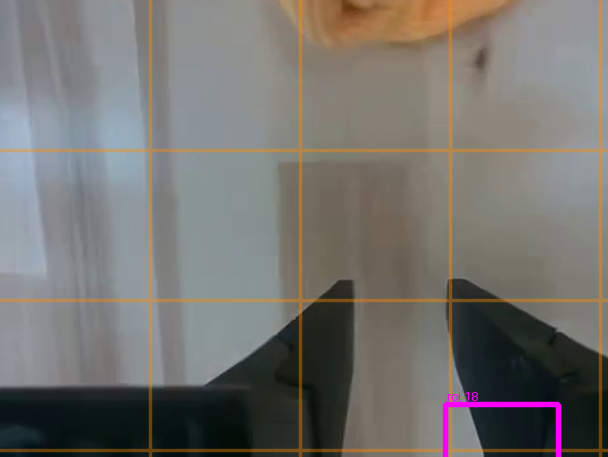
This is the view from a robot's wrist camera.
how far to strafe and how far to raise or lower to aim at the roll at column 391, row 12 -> Left 0.3 cm, up 6.7 cm.
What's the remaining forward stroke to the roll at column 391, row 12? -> 2.6 cm.
